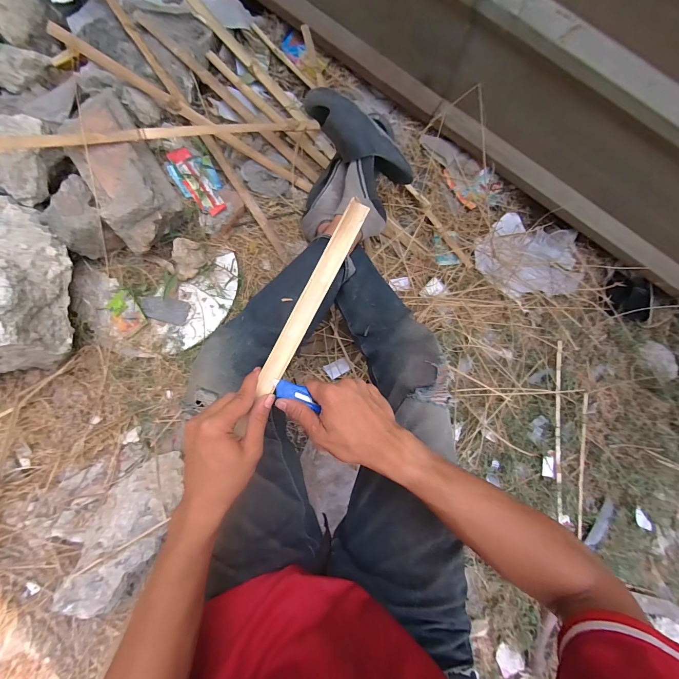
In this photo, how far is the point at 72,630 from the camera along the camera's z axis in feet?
2.07

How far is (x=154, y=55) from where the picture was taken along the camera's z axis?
2.576 feet

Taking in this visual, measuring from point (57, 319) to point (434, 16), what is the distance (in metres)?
1.03

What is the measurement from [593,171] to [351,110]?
0.67m

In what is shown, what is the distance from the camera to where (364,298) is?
0.64 metres

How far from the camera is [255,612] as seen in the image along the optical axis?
0.39 metres

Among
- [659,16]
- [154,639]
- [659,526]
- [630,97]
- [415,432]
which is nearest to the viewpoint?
[154,639]

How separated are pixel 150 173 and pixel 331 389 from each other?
664 millimetres

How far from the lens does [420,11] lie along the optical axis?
0.71 meters

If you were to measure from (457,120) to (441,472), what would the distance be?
887 mm

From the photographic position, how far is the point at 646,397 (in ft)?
2.63

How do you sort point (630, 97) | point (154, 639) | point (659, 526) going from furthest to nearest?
1. point (659, 526)
2. point (630, 97)
3. point (154, 639)

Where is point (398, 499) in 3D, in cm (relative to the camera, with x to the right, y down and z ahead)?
(8.8, 23.7, 47.1)

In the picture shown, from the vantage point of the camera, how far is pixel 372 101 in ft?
3.04

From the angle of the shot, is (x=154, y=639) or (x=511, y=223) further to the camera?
(x=511, y=223)

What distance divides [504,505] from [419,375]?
21.1cm

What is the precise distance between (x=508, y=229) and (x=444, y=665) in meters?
0.92

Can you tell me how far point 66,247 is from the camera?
0.67 m

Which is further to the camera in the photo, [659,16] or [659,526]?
[659,526]

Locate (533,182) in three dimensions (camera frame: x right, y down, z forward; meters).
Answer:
(0.527, -0.427, 0.864)

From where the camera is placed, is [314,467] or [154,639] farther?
[314,467]

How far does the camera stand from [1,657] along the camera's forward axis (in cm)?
60.3

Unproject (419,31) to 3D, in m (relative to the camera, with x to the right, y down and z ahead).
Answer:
(0.188, -0.723, 0.746)
